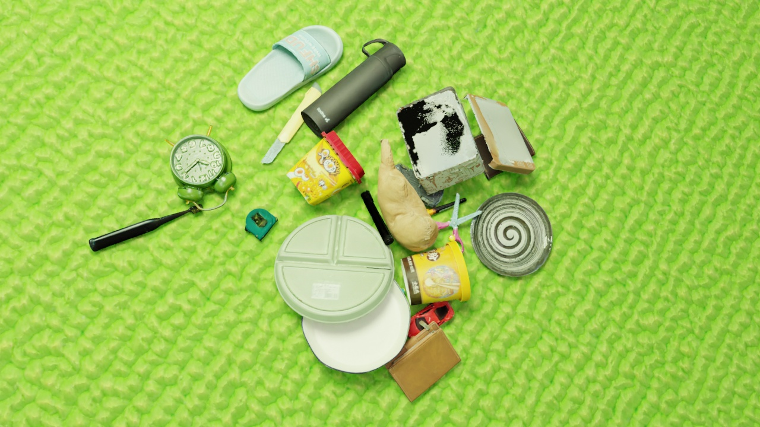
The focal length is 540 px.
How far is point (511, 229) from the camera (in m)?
1.128
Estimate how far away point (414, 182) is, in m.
1.104
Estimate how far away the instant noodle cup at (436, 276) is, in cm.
106.0
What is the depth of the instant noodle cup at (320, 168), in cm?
106.8
